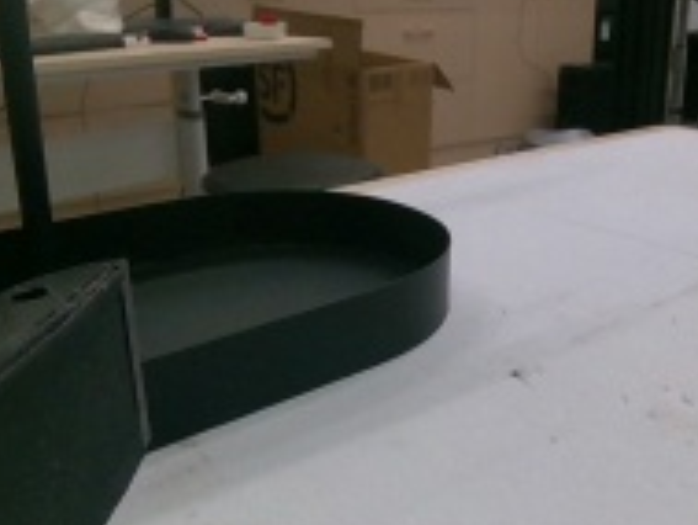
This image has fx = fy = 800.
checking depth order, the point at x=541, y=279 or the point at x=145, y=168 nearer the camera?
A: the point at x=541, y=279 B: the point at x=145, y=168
A
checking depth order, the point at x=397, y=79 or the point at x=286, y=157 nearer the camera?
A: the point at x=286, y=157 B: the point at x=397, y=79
A
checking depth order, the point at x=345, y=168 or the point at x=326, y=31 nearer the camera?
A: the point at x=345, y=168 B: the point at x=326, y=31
A
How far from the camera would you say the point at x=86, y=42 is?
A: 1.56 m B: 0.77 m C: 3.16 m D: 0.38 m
A
